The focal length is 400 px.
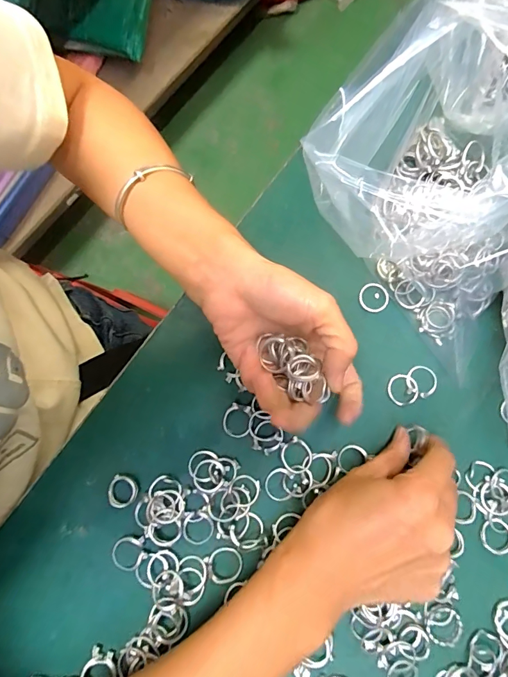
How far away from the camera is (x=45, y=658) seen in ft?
0.94

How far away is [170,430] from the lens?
296 mm

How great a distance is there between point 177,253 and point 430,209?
0.608ft

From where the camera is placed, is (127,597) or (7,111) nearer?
(7,111)

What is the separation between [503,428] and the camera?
0.907 ft

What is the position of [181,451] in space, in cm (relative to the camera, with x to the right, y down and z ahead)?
(-4.9, 7.9, 29.3)

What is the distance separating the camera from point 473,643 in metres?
0.26

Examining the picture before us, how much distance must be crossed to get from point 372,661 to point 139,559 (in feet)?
0.54

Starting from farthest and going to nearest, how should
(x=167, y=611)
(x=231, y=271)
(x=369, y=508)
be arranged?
(x=167, y=611), (x=231, y=271), (x=369, y=508)

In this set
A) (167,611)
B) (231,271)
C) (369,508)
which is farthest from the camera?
(167,611)

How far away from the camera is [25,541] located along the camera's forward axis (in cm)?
29.7

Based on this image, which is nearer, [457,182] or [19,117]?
[19,117]

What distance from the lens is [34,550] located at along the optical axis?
0.970 ft

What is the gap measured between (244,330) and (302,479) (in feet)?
0.37

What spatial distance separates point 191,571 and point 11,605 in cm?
12.5

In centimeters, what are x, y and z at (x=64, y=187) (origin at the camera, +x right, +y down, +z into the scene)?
(-39.2, -32.1, 86.1)

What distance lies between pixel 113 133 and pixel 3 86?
72mm

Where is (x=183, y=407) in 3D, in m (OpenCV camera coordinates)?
(-0.049, 0.049, 0.298)

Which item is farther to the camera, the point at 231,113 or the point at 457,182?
the point at 231,113

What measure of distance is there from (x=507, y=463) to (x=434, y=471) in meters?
0.09

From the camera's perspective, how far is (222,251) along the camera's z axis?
24.4cm

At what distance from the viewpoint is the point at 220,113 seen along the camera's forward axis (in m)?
1.18

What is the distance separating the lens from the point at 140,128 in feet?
0.97
